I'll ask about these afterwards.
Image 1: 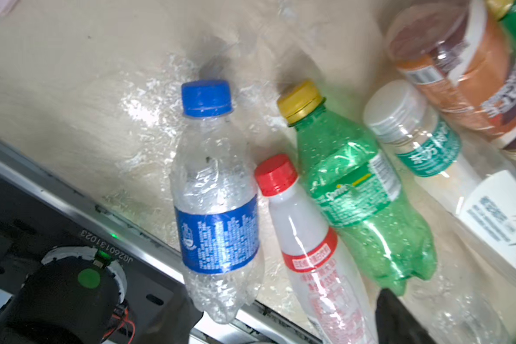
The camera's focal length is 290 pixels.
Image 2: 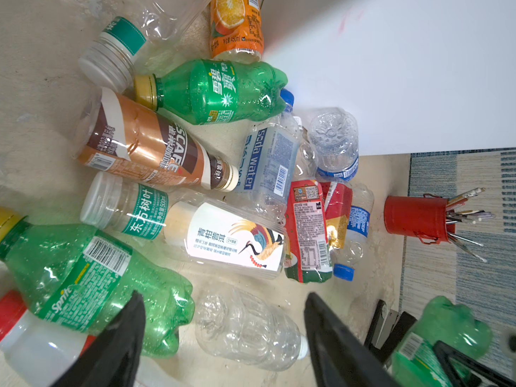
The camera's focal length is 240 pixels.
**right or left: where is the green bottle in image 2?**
left

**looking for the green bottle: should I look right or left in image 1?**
right

